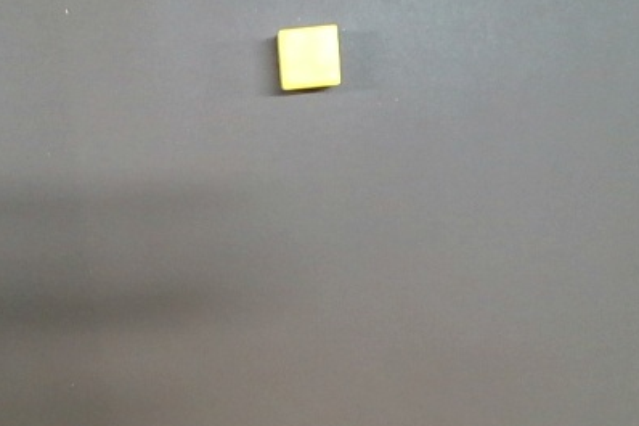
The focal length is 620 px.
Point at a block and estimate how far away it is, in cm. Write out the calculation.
Position in the image: (309, 58)
Edge pixels: (306, 25), (311, 88)
Span in pixels = sqrt((311 - 306)^2 + (88 - 25)^2) = 63 px
Real span ≈ 5.2 cm
Distance = focal length * real span / span in pixels = 620 * 5.2 / 63 = 51.2 cm
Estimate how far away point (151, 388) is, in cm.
65.3
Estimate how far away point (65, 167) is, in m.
0.60
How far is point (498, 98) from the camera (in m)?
0.57
